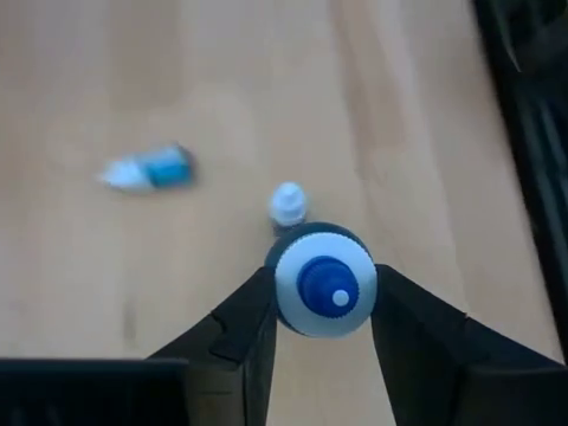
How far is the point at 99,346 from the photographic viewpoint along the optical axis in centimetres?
20.2

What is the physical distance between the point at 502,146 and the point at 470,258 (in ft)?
0.256

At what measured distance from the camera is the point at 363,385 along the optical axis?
0.684ft

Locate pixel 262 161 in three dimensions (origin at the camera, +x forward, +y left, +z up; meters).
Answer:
(0.233, 0.013, 0.031)

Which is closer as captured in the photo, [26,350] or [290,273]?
[290,273]

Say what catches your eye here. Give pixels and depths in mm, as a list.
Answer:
- little blue bottle (326, 285): 89 mm

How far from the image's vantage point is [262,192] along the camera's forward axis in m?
0.229

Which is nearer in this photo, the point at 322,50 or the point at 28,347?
the point at 28,347

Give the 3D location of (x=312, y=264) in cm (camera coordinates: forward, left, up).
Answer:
(9.3, -0.7, -1.3)

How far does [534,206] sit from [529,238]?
0.020 meters

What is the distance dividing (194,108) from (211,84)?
0.019m

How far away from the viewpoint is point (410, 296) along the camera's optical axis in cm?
8.2

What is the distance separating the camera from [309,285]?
0.297 ft

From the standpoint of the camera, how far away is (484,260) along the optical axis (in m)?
0.230

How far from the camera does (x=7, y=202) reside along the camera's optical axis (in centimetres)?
21.6

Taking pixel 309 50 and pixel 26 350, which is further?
pixel 309 50

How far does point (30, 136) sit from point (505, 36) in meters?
0.299

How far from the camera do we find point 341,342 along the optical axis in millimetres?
212
